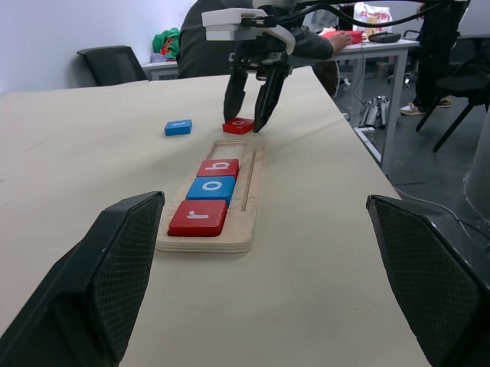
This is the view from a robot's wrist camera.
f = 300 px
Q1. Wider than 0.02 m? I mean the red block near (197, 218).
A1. Yes.

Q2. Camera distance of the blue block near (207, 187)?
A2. ~21.3 cm.

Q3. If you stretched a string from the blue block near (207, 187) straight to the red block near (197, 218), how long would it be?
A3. ~3.7 cm.

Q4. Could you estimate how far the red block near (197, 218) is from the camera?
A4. ~18.0 cm.

